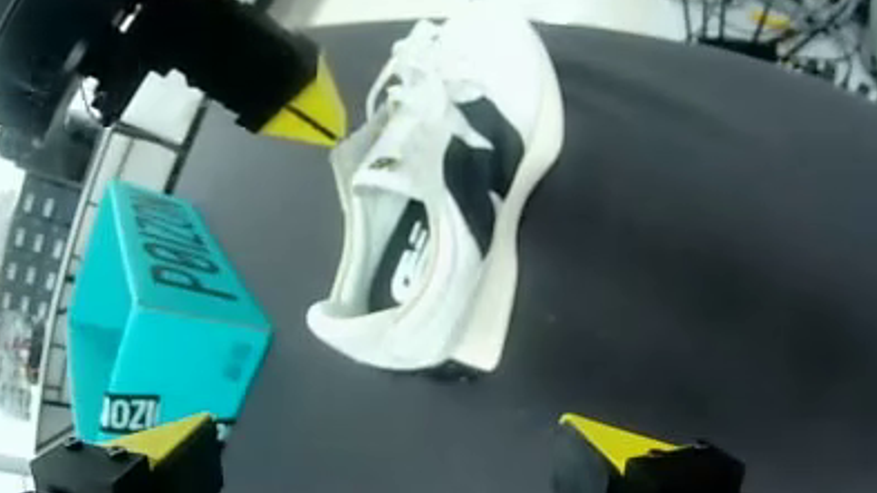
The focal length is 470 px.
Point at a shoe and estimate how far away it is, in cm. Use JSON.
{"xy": [442, 201], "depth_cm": 26.3}
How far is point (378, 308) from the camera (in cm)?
31.5
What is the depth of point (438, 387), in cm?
33.3
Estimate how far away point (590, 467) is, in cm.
8.3
